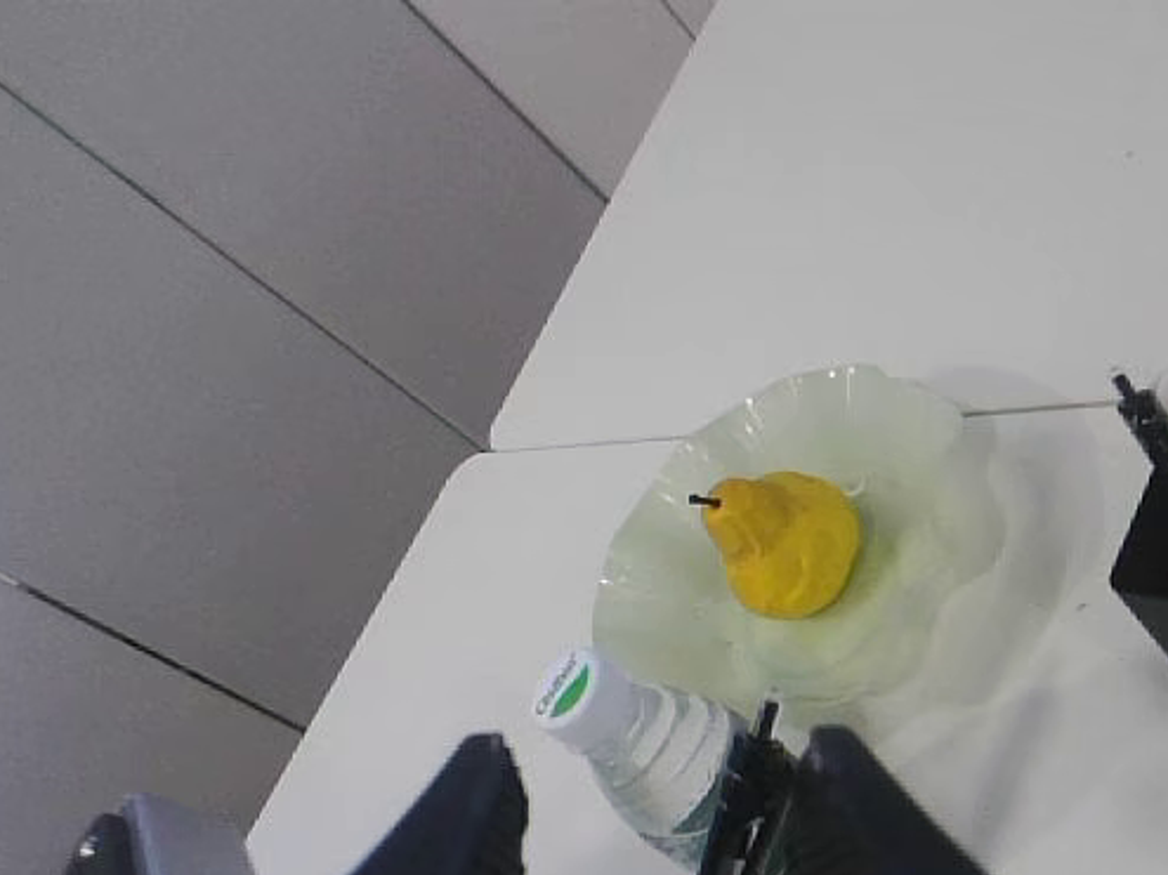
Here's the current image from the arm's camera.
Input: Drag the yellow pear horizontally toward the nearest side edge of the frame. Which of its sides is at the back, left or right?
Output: left
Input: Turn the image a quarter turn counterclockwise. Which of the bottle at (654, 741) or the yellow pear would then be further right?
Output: the bottle
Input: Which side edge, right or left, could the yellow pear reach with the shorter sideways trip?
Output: right
